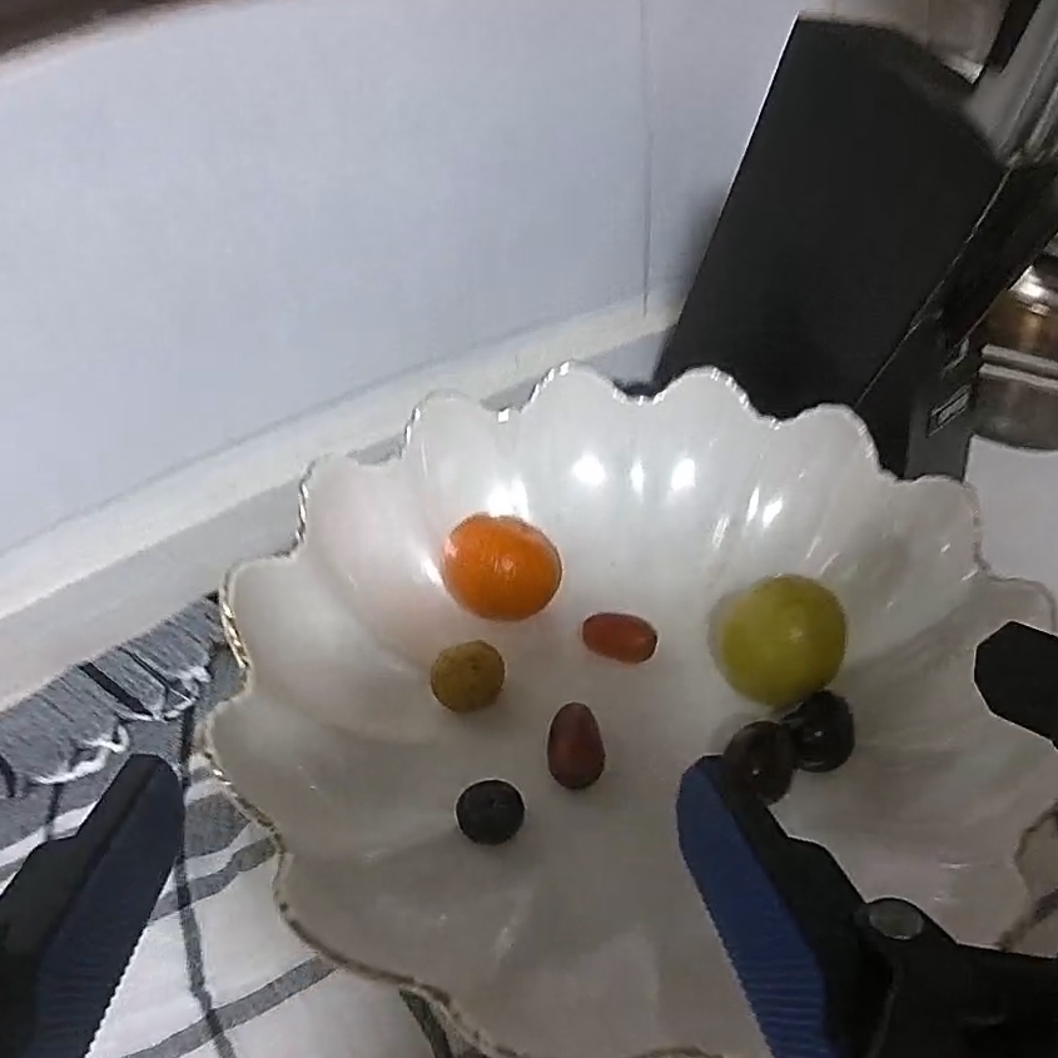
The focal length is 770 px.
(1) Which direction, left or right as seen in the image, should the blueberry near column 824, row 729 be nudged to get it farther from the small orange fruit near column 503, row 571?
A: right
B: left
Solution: A
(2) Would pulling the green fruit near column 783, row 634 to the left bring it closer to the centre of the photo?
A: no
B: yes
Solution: B
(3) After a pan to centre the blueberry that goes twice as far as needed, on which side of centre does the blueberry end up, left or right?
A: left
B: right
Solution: A
